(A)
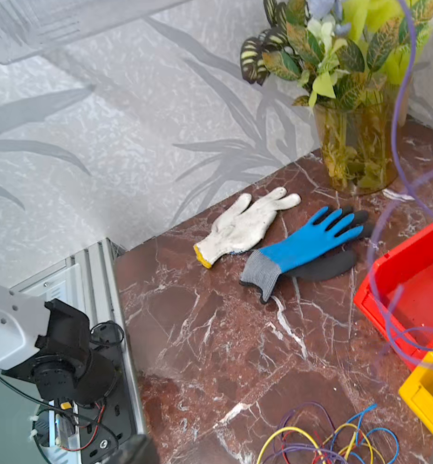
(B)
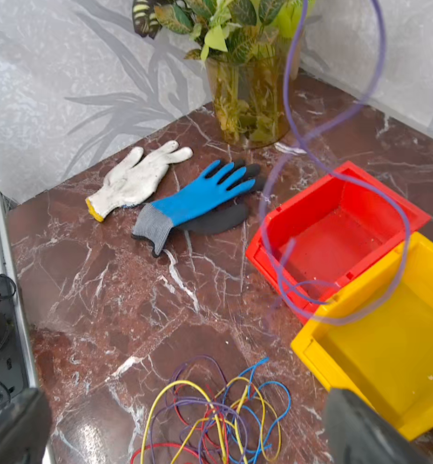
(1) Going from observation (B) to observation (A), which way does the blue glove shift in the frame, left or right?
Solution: right
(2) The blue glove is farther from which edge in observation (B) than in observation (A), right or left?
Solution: right
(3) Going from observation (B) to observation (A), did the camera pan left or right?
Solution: left
